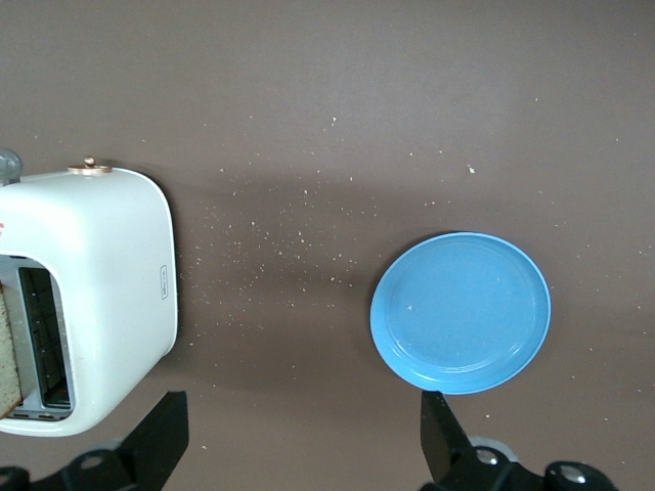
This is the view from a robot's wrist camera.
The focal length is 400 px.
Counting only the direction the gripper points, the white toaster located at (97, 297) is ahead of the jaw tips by 15.4 centimetres.
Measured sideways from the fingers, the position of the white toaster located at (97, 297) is 17.8 centimetres to the left.
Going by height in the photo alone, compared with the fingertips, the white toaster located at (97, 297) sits higher.
